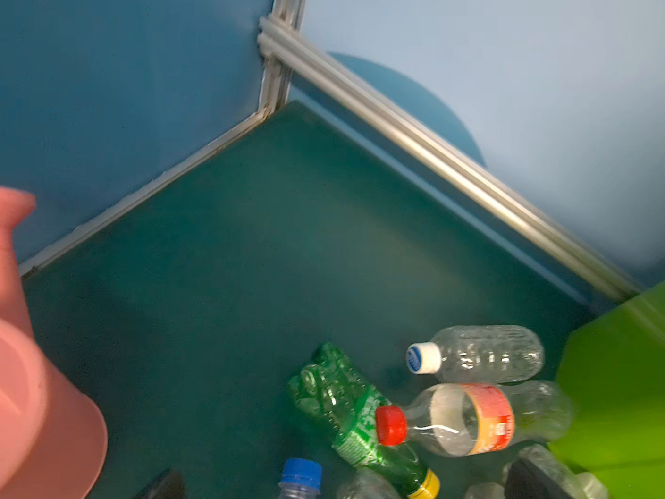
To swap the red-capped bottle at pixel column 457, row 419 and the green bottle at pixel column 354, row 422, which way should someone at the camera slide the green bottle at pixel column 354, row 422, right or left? right
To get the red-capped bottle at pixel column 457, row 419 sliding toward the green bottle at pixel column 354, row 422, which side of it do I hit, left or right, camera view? right
